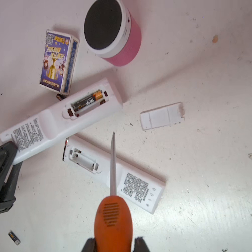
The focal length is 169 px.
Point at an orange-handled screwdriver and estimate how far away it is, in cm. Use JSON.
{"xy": [113, 214], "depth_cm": 9.5}
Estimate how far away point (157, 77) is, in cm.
23.6
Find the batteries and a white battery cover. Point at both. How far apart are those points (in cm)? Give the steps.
Batteries: pixel (87, 102), depth ~ 23.7 cm
White battery cover: pixel (161, 116), depth ~ 23.9 cm
Gap in the image plane ~ 10.6 cm
Depth gap = 23.9 - 23.7 = 0.2 cm
Total distance = sqrt(gap in the image plane**2 + depth gap**2) = sqrt(10.6**2 + 0.2**2) = 10.6 cm
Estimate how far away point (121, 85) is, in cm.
26.2
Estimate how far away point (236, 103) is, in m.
0.199
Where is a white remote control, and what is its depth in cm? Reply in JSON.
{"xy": [60, 120], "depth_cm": 23.5}
